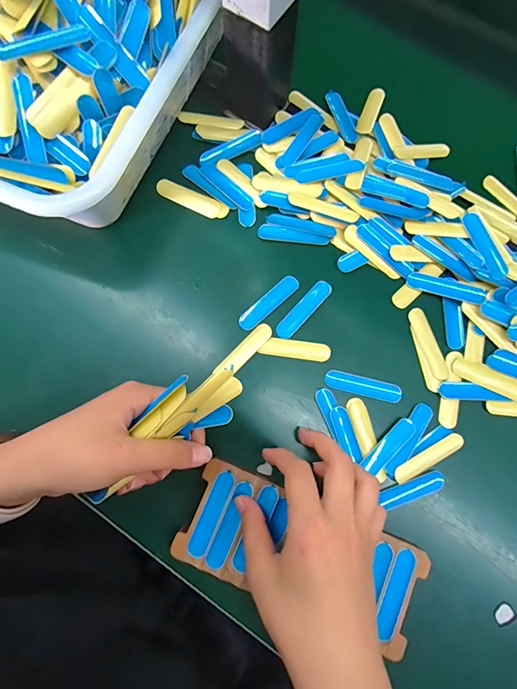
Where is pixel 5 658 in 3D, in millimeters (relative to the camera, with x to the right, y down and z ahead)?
(-128, 159, 186)

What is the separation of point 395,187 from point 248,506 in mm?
295

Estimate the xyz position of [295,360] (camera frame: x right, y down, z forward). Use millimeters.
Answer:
(32, 14, 310)

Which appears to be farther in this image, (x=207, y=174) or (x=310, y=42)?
(x=310, y=42)

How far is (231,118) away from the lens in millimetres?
350

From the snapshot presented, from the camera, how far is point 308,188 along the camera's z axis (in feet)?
1.088

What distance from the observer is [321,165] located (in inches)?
13.18

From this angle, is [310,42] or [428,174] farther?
[310,42]

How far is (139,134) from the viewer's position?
0.261m

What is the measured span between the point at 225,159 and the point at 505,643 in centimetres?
45.2

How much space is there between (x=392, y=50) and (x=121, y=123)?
731 millimetres

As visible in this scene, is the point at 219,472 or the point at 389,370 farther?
the point at 389,370

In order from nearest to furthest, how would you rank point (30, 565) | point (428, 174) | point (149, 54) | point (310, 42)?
1. point (30, 565)
2. point (149, 54)
3. point (428, 174)
4. point (310, 42)

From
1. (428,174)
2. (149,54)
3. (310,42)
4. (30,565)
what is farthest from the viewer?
(310,42)

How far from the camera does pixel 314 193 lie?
13.03 inches

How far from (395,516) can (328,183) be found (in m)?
0.285

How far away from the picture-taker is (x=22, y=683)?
0.186 m

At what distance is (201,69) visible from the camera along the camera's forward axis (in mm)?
349

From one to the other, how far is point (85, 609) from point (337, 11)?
943 mm

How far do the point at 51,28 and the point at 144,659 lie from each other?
1.434ft

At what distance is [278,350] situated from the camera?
31.0cm

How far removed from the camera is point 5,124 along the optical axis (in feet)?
0.831

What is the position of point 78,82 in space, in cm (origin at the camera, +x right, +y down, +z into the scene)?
(-12.5, -18.2, 25.6)
